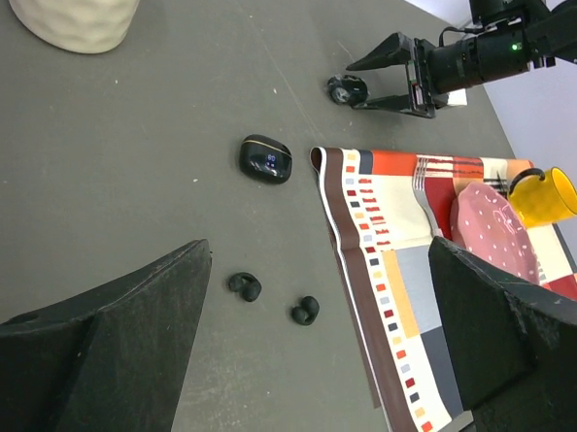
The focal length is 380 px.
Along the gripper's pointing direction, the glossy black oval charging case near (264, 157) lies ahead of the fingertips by 17.8 cm.
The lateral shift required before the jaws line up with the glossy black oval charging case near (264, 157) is 5.1 cm left.
